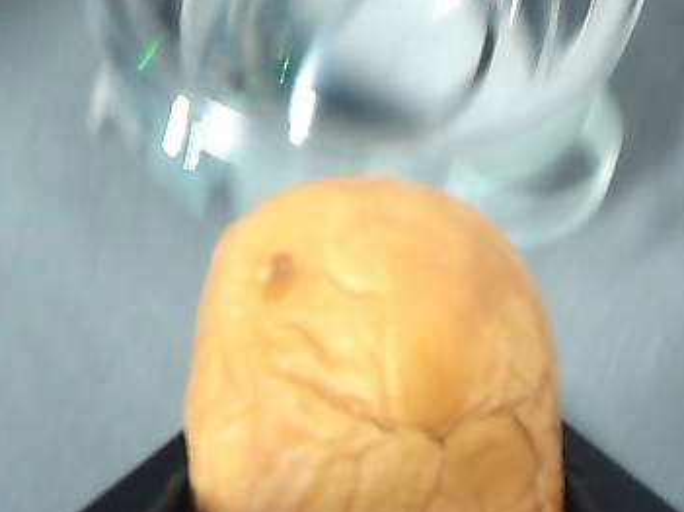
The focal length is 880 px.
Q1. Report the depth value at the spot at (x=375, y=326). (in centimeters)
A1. Its depth is about 10.4 centimeters.

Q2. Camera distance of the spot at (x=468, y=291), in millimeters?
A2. Around 109 millimeters.

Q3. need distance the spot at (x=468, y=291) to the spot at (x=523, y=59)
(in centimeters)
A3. roughly 35.2 centimeters

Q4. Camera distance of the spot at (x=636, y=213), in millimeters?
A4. It's roughly 471 millimeters from the lens.

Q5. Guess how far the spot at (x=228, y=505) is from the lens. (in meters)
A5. Approximately 0.102 meters.

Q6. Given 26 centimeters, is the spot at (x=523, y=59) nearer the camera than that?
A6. no

